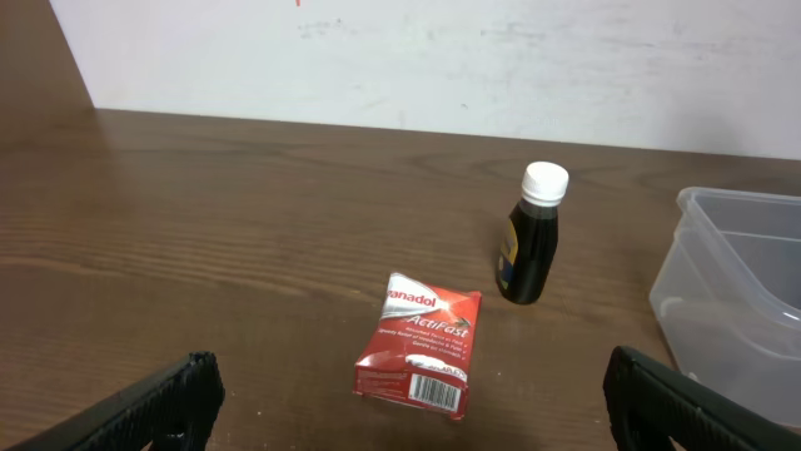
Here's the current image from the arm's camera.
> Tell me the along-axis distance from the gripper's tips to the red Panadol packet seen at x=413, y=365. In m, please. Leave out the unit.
0.110
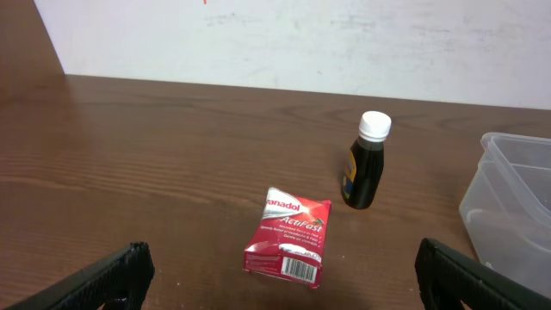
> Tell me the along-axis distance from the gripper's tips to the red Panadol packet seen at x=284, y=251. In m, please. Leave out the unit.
0.109
